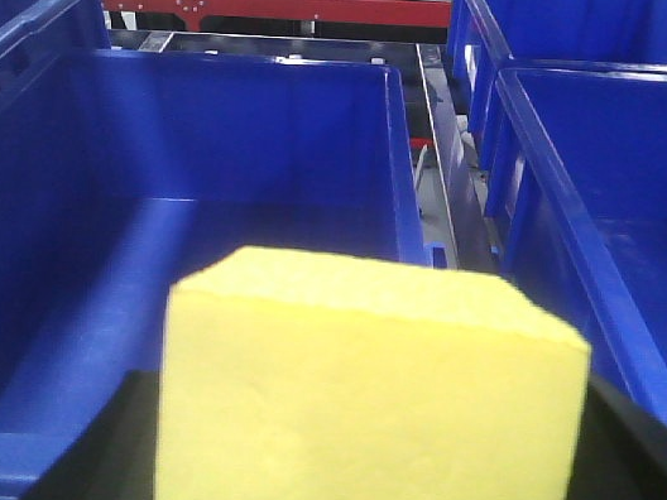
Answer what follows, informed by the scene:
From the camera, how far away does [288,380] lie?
7.7 centimetres

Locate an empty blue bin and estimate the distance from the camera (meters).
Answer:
[205,248], 0.645 meters

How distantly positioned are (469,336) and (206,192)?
2.162 feet

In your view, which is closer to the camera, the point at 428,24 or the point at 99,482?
the point at 99,482

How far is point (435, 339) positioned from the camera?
0.07 meters

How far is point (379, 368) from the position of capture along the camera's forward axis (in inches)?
2.98

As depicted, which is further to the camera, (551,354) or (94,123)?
(94,123)

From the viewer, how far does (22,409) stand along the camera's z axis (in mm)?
475

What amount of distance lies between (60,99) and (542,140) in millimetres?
453

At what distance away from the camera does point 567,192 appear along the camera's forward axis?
0.45 metres

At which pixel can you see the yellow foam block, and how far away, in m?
[369, 412], 0.077 m

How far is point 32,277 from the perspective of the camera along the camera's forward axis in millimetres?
569

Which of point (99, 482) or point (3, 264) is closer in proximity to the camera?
point (99, 482)

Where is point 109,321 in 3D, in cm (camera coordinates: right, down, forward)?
(-19.5, 6.2, 55.4)

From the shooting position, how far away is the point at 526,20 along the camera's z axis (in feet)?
3.36

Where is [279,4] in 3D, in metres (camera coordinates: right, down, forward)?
(-0.118, -0.545, 1.387)

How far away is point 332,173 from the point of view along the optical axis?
0.69 metres

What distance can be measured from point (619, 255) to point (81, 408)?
53.8 centimetres

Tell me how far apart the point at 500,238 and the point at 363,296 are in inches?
24.16
